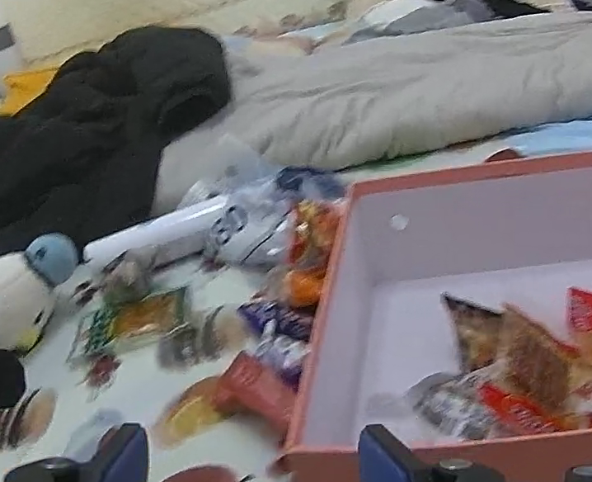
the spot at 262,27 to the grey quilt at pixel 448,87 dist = 125.4 cm.
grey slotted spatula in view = NO.
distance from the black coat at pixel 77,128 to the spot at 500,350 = 73.4 cm.
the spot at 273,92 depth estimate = 100.6 cm.
